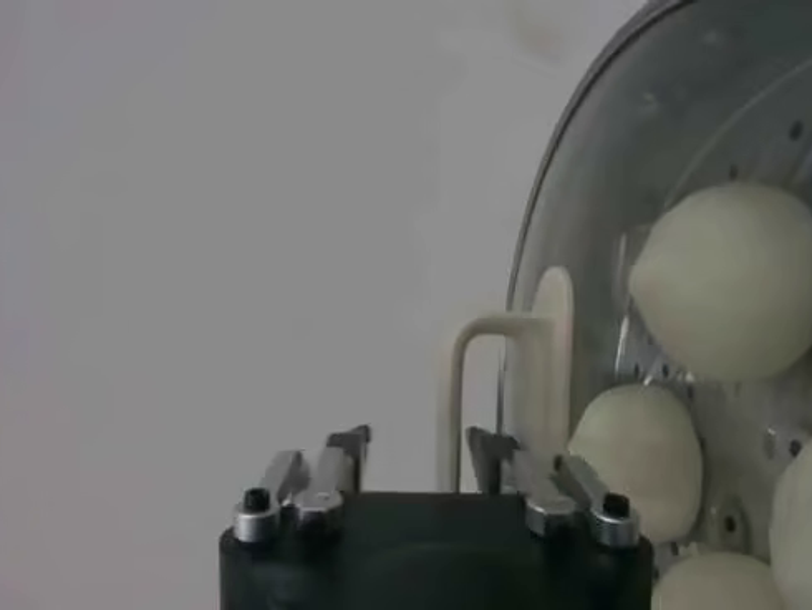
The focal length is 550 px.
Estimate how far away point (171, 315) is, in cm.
51.0
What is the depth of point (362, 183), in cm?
52.8
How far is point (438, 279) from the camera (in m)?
0.535
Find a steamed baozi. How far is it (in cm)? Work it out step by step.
Location: (729, 279)
Endpoints: (680, 203), (794, 363)
Size in the image = √((794 − 680)² + (363 − 203)²) = 196 px
Actual size ≈ 7.6 cm
Depth = focal length × actual size / size in the image = 550 × 7.6 / 196 = 21.3 cm
